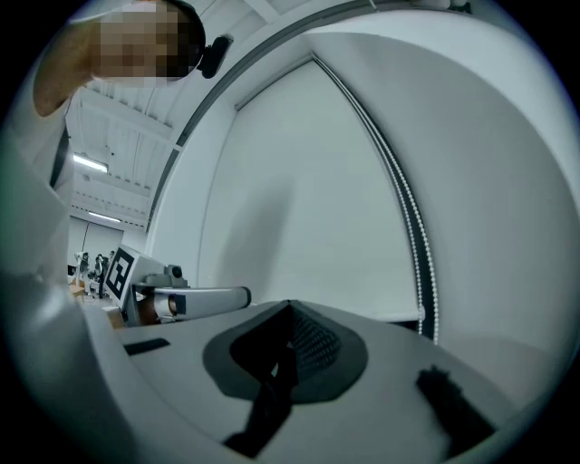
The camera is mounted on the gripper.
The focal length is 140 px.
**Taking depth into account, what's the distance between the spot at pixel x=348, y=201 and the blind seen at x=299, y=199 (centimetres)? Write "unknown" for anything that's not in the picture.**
approximately 11.2 centimeters

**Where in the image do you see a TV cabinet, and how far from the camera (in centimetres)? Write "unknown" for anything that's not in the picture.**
unknown

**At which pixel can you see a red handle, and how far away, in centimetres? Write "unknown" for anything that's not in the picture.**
unknown

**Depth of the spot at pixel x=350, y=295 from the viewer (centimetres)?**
approximately 20.9 centimeters

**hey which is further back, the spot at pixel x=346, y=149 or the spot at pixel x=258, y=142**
the spot at pixel x=258, y=142

